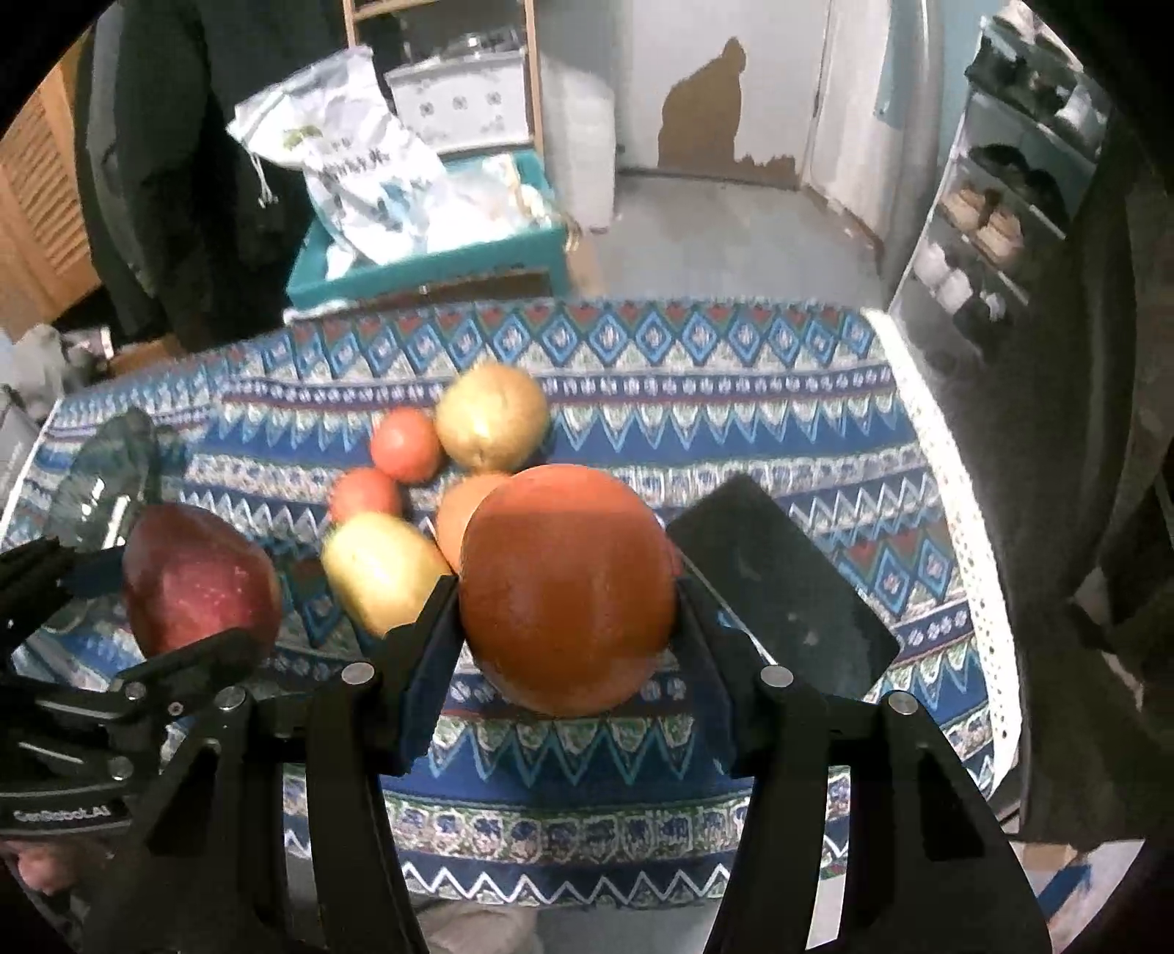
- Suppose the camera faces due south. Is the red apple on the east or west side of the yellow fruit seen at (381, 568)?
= east
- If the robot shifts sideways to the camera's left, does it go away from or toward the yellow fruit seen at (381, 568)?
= toward
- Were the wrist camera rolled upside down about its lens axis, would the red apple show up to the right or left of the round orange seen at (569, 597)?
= right
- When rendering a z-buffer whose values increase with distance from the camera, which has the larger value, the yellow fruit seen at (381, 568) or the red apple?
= the yellow fruit
